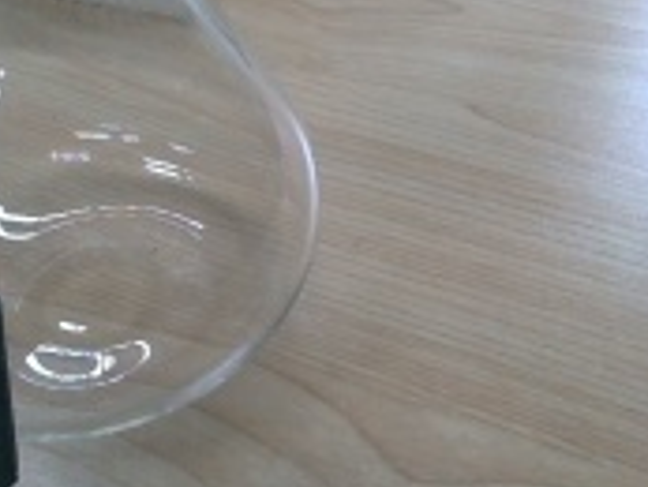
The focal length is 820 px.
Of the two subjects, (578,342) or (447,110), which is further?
(447,110)

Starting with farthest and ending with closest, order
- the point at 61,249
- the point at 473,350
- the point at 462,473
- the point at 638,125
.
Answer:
the point at 638,125 > the point at 61,249 > the point at 473,350 > the point at 462,473

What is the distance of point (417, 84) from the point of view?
8.87 inches

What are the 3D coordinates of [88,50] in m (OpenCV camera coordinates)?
(-0.071, -0.057, 0.243)

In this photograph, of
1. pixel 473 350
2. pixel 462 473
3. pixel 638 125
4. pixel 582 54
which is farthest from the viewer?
pixel 582 54

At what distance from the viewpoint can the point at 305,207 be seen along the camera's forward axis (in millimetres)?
189

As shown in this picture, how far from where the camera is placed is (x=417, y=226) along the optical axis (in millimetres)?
183

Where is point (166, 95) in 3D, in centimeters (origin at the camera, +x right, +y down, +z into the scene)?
(-4.3, -4.0, 22.4)

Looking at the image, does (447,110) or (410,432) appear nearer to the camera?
(410,432)

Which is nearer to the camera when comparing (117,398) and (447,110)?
(117,398)

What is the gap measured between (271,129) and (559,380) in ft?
0.325

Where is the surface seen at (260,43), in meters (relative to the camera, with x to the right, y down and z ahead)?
(-0.019, -0.059, 0.244)

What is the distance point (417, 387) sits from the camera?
0.151 metres

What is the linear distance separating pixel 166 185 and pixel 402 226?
2.27 inches

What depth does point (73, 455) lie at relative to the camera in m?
0.140

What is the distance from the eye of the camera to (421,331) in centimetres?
16.0

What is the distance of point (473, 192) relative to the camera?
7.54 inches

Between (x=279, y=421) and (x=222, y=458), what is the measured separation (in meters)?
0.012

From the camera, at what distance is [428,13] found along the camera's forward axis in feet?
0.834

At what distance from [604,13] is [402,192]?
4.14 inches

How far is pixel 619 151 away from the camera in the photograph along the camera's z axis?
20.3cm

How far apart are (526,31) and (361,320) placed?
0.406 ft

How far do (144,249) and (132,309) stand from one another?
0.060 feet
